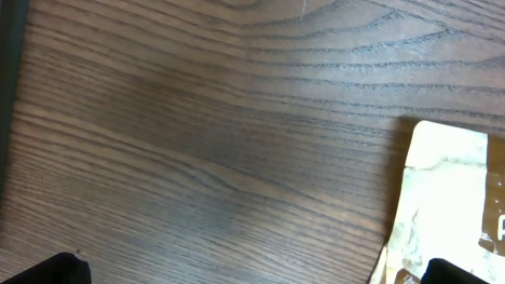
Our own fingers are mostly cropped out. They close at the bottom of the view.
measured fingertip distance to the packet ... 16.5 cm.
